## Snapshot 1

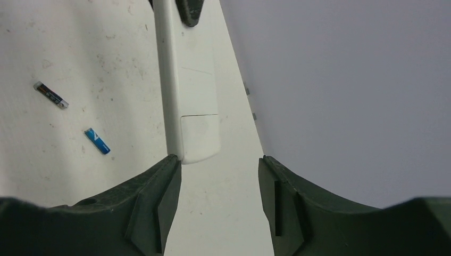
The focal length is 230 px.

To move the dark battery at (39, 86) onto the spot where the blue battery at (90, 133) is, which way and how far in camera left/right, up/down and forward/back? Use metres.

right: 0.04, down: 0.06 and forward: 0.04

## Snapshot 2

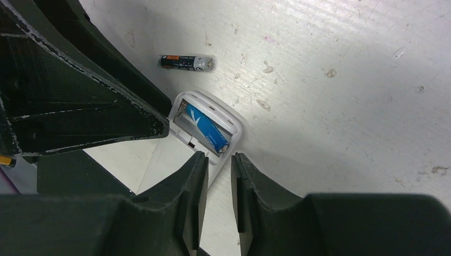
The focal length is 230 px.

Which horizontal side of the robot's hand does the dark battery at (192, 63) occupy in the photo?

left

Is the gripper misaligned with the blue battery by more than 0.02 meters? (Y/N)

N

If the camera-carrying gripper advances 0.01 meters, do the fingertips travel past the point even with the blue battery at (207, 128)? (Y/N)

N

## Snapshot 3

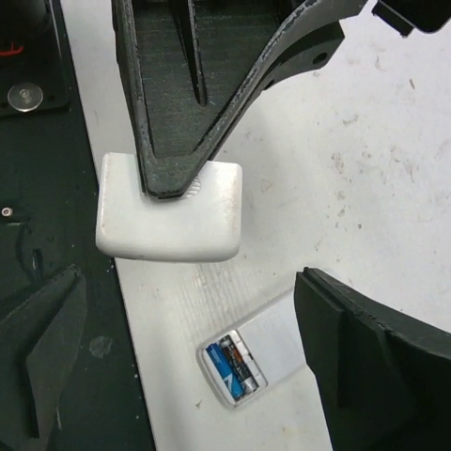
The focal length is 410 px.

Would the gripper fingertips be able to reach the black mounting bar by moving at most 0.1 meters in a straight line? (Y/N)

Y

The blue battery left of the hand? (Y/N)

N

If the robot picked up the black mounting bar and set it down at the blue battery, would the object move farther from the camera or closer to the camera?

farther

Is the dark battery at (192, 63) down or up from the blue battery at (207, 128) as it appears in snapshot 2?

up

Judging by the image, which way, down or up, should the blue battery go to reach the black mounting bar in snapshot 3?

up

